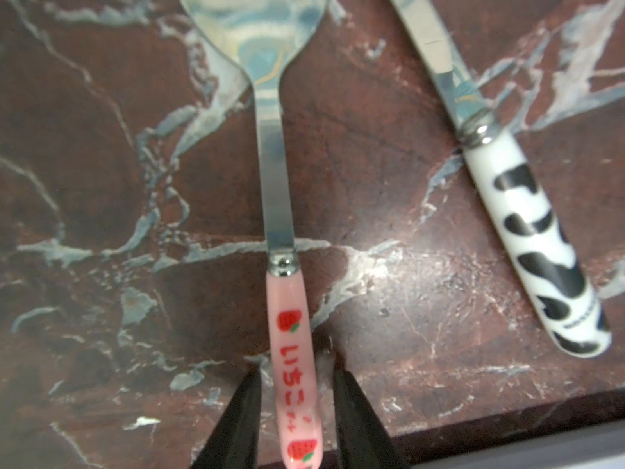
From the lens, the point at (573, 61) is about 0.070 m away.
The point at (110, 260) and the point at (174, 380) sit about 0.046 m from each other.
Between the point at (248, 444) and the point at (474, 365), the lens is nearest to the point at (248, 444).
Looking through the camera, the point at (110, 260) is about 0.074 m away.
